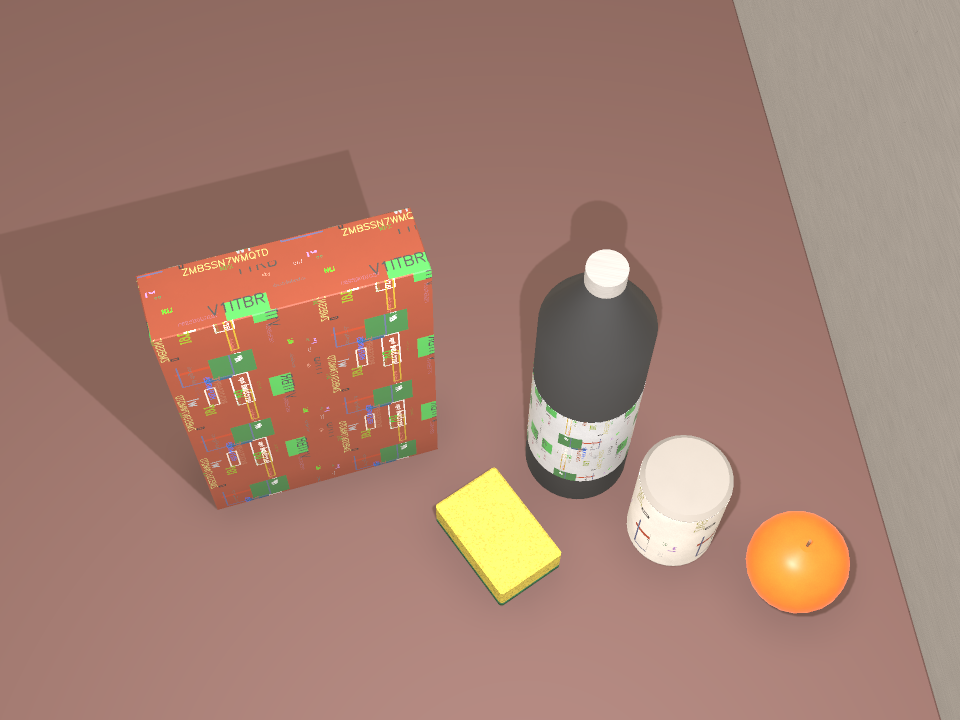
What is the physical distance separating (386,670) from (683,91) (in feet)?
2.130

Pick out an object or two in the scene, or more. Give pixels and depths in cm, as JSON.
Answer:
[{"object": "box", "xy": [300, 355], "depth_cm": 105.3}, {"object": "bottle", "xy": [588, 377], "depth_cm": 104.9}]

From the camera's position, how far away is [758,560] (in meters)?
1.169

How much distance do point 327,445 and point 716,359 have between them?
14.39 inches

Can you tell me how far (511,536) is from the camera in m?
1.202

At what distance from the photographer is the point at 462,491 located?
122.0 cm

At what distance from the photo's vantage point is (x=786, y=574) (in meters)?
1.152

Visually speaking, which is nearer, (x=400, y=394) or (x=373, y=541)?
(x=400, y=394)

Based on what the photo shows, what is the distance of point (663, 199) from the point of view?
1.396 m

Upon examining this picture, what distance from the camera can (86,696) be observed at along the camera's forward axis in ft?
3.838

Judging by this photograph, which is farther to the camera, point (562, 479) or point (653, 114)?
point (653, 114)

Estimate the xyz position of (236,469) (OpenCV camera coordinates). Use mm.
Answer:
(-198, 89, 1186)

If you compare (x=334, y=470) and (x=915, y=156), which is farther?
(x=915, y=156)

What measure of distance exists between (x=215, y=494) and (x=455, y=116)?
460 millimetres

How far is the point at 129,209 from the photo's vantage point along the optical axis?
1384mm

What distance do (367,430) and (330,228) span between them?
0.234 metres

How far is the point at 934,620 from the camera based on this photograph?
179.9cm

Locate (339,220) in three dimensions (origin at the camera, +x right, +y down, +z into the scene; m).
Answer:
(-0.133, -0.132, 1.381)
